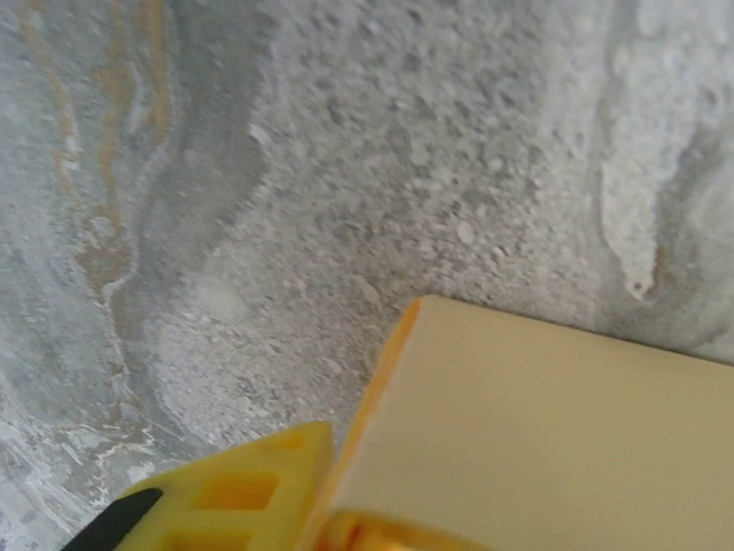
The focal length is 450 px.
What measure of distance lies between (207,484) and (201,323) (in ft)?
0.139

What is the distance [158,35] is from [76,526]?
0.330 metres

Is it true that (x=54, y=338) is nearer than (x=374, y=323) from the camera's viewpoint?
No

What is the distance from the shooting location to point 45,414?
177 mm

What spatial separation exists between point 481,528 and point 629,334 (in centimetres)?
3.5

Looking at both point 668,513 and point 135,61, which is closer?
point 668,513

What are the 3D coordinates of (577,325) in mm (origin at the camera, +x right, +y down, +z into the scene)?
(30, 7, 65)

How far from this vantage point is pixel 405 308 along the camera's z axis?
7.5 cm

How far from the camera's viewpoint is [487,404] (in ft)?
0.178

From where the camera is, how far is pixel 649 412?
0.174 ft

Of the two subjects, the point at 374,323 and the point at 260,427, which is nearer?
the point at 374,323

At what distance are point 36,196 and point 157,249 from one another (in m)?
0.031

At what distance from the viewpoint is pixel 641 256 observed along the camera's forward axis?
0.056m

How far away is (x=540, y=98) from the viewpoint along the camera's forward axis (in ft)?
0.163

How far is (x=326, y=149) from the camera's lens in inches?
2.50

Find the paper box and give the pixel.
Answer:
(552, 436)

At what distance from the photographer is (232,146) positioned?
6.9 centimetres

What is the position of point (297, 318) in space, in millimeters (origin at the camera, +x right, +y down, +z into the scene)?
(-14, 8, 87)
